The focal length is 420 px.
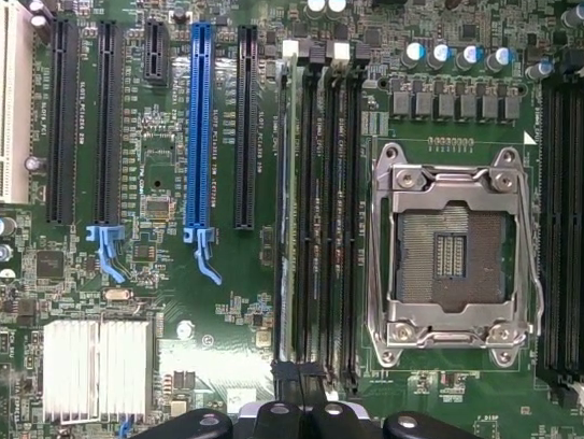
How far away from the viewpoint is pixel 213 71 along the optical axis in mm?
193

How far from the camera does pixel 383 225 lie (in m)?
0.20

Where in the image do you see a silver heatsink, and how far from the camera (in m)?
(94, 370), 0.180 m

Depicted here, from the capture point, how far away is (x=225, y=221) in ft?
0.64

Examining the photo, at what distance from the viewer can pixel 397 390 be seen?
7.85 inches

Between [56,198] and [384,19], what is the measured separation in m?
0.17

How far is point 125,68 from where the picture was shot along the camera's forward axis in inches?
7.51

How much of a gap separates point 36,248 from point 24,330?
0.04m

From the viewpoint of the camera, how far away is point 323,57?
0.582 feet

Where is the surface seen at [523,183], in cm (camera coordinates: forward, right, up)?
(20.0, 10.8, 1.7)

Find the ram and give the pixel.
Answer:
(285,203)

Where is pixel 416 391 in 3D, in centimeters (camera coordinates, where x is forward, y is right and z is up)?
(20.0, 5.8, -8.1)

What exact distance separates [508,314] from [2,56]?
252 mm

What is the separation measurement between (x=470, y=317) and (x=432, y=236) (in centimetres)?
4.1

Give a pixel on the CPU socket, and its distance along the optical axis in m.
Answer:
[456, 245], 0.199 m

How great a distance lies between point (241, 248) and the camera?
194mm

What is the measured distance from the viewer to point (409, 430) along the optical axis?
92 millimetres
